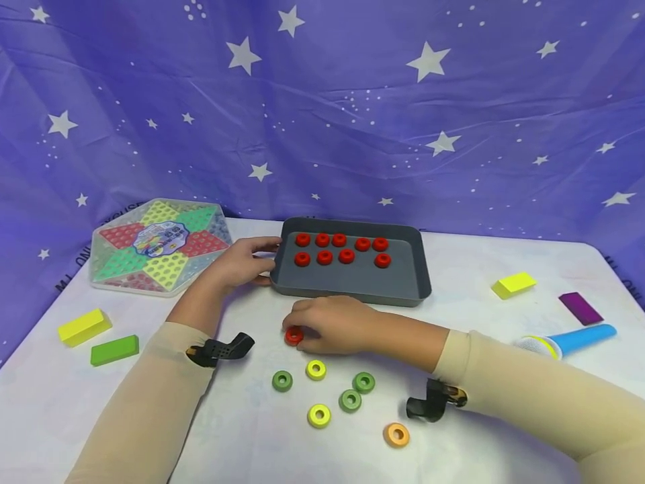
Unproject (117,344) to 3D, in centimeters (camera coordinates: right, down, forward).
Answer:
(-30.4, 17.0, 44.0)

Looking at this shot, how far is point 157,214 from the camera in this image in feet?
2.11

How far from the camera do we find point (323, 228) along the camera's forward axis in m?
0.61

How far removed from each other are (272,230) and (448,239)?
37.9 cm

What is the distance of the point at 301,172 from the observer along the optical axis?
1.829 ft

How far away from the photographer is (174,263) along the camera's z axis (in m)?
0.55

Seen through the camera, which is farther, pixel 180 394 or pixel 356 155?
pixel 356 155

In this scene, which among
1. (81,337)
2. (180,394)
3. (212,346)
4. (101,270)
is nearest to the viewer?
(180,394)

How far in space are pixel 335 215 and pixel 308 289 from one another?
0.20 m

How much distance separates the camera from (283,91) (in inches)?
16.82

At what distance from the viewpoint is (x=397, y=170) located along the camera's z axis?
1.677 feet

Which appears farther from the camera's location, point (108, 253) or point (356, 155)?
point (108, 253)

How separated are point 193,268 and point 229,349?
0.23 meters

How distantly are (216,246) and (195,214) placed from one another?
130 millimetres

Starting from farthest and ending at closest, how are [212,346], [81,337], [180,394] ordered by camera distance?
1. [81,337]
2. [212,346]
3. [180,394]

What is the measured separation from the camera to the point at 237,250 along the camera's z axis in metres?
0.47

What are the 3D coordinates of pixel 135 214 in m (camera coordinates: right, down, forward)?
(-0.400, -0.066, 0.635)

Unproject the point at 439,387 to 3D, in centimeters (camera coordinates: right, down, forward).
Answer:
(13.8, 19.1, 37.1)

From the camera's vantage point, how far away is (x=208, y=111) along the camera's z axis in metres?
0.46

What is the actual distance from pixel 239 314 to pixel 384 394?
0.26 m

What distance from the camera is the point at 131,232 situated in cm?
60.2

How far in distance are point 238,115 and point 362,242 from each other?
1.071ft

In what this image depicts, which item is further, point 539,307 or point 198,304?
point 539,307
